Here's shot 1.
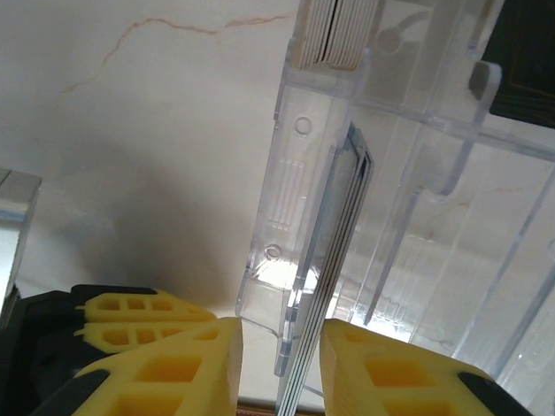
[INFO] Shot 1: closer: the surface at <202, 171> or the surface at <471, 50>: The surface at <471, 50>
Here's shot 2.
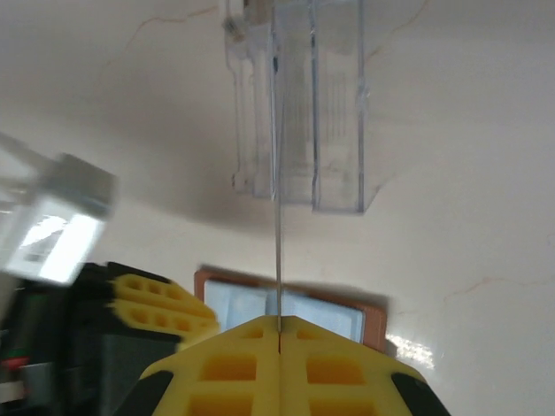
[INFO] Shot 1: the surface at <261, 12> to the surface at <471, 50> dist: 7.9 cm
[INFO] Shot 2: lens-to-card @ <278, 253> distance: 27.3 cm
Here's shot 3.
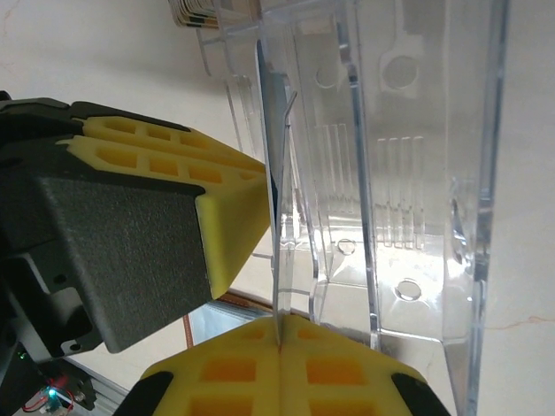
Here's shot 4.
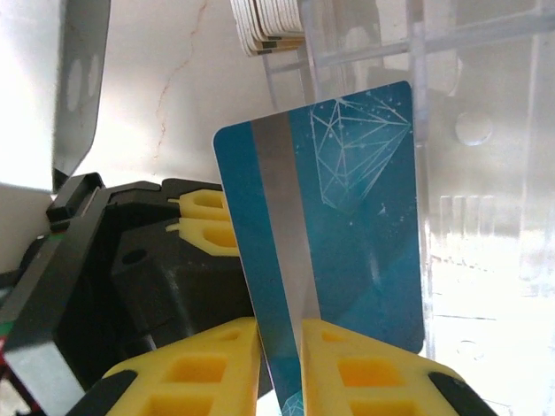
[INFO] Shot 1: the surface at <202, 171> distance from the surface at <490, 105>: 12.2 cm
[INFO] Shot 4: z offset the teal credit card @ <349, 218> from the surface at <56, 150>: 2.0 cm
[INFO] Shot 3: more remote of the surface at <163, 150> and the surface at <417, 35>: The surface at <417, 35>
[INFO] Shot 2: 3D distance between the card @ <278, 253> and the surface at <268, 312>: 5.0 cm
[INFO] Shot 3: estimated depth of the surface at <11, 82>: 24.1 cm
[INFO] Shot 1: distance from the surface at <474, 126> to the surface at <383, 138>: 3.3 cm
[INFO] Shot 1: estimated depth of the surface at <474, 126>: 13.1 cm
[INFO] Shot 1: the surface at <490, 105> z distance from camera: 12.4 cm
